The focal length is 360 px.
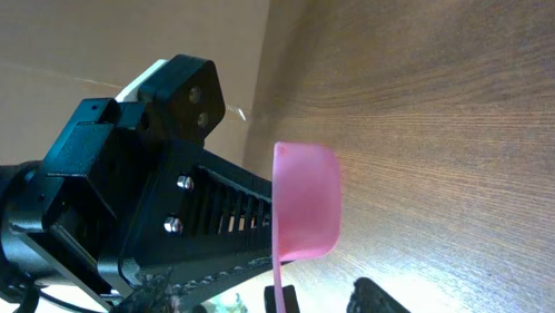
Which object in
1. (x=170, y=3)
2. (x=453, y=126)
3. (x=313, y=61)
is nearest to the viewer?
(x=453, y=126)

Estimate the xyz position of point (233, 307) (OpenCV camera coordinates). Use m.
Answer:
(-0.292, 0.988, 2.332)

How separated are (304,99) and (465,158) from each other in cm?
33.8

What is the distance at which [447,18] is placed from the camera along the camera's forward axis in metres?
0.324

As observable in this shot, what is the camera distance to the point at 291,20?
70.7 centimetres

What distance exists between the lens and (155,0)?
0.769m

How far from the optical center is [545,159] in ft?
0.748

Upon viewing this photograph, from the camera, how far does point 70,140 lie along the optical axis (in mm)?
132

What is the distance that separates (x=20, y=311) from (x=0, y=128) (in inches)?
28.18

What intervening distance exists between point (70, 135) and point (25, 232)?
0.040m

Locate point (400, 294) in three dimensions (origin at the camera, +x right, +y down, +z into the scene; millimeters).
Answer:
(111, 124, 325)

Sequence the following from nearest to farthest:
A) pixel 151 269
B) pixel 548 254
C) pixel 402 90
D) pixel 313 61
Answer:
1. pixel 151 269
2. pixel 548 254
3. pixel 402 90
4. pixel 313 61

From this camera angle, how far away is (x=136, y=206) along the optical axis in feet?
0.466

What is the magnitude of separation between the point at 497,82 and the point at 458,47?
5.6 cm

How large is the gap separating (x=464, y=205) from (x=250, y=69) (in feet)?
2.151

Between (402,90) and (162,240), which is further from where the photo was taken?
(402,90)

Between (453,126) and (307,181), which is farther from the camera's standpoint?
(453,126)

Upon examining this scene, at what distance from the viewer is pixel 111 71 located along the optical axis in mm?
751

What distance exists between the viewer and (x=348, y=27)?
49.2 centimetres

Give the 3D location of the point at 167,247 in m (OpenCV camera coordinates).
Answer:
(-0.041, 0.034, 0.131)

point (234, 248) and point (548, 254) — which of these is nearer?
point (234, 248)

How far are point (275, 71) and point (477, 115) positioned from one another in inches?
20.51

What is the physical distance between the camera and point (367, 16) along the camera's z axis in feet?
1.480
